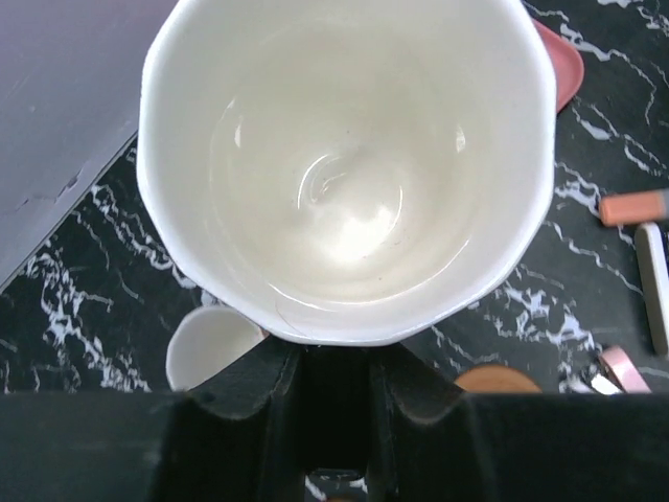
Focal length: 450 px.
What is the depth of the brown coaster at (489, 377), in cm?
37.0
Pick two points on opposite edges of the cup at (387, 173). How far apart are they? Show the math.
Real size ≈ 8.1 cm
Opposite edges: (137, 173), (552, 173)
Size in the image = 552 - 137 = 415 px
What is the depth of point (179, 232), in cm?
9.1
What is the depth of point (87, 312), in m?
0.494
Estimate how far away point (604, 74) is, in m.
0.397
